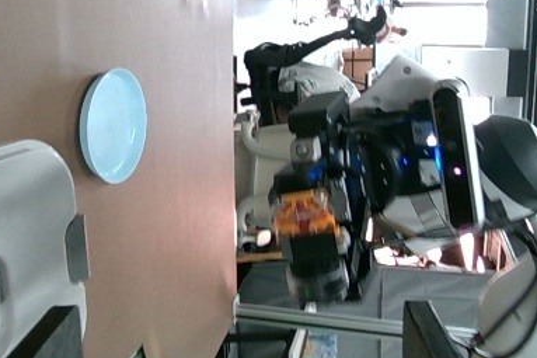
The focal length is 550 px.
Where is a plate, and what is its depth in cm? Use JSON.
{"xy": [112, 115], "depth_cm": 89.0}
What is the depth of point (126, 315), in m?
0.97
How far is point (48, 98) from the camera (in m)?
0.74
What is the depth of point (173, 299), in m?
1.17
